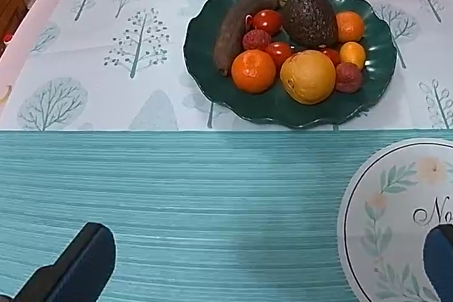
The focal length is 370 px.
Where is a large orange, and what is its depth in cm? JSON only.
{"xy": [307, 76], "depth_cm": 35.4}
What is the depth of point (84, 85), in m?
0.41
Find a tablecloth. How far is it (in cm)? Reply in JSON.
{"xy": [207, 209], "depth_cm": 32.4}
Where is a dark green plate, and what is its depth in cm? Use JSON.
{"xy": [380, 75], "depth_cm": 38.9}
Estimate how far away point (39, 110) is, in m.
0.39
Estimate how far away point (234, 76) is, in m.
0.38
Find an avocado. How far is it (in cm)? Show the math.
Location: (308, 19)
Opposite edges: (283, 23), (336, 15)
Span in the image = sqrt((336 - 283)^2 + (23 - 15)^2) = 54 px
Actual span ≈ 5.9 cm
Depth = focal length * actual span / span in the image = 370 * 5.9 / 54 = 40.4 cm
